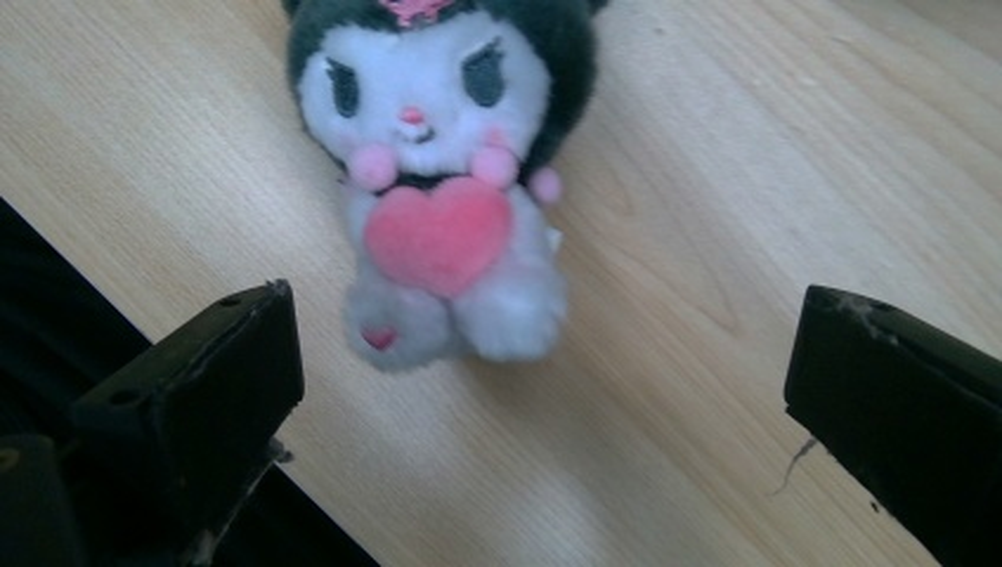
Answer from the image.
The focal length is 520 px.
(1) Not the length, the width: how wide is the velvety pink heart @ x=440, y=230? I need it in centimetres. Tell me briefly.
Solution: Around 2.9 cm across.
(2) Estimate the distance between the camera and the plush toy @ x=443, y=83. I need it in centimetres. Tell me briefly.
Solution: Roughly 10.9 cm.
